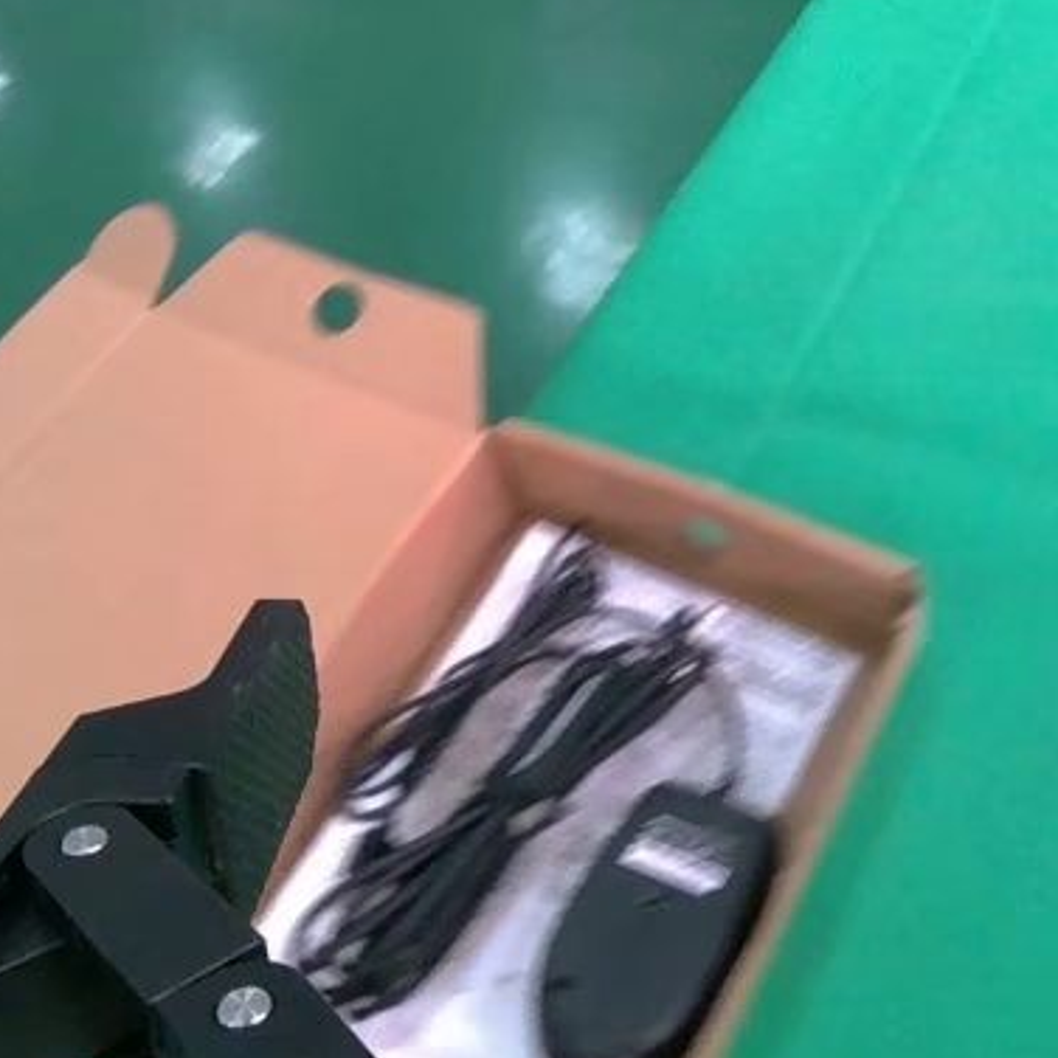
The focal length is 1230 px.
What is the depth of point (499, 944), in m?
0.401
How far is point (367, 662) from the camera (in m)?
0.441
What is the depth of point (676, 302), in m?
0.529
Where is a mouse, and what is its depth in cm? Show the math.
Pixel: (671, 896)
Endpoints: (572, 898), (721, 978)
Size in the image = √((721 - 572)² + (978 - 898)²) = 169 px
Physical size ≈ 5.3 cm
Depth = focal length × physical size / size in the image = 1230 × 5.3 / 169 = 38.6 cm
